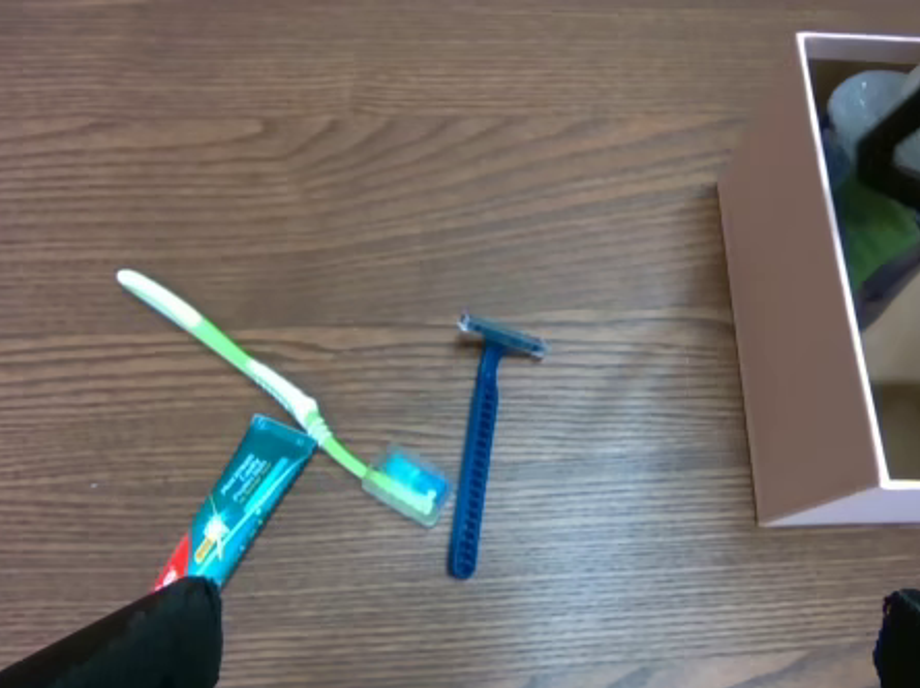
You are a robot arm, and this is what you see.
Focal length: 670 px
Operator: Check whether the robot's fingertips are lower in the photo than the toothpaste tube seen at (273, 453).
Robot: Yes
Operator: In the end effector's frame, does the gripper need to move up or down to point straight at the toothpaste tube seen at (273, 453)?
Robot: Down
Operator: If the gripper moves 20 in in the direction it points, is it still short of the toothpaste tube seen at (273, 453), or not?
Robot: No
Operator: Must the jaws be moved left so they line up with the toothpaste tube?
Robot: Yes
